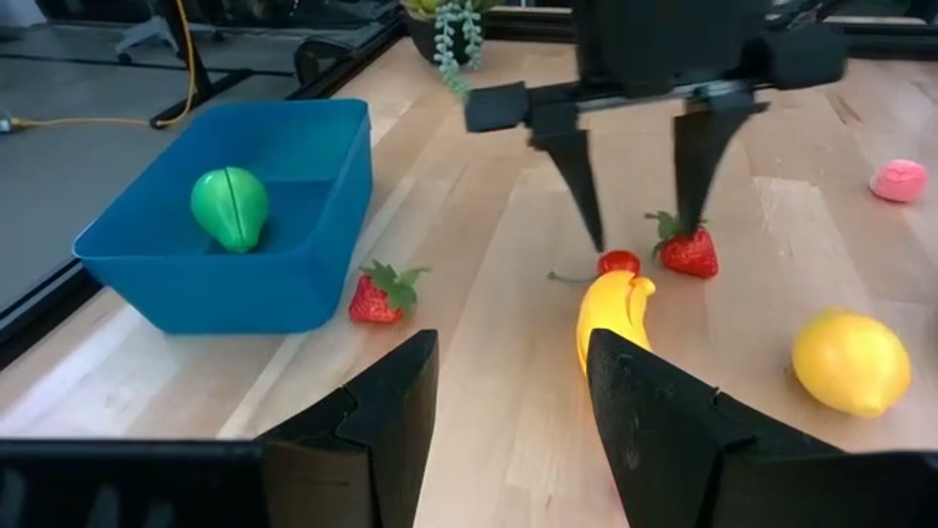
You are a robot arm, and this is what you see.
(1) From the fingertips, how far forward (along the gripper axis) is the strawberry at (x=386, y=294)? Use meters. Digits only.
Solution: 0.145
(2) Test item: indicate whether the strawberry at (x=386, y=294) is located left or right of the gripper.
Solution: left
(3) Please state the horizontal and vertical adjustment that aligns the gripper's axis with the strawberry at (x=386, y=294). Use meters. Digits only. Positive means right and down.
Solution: -0.059, 0.048
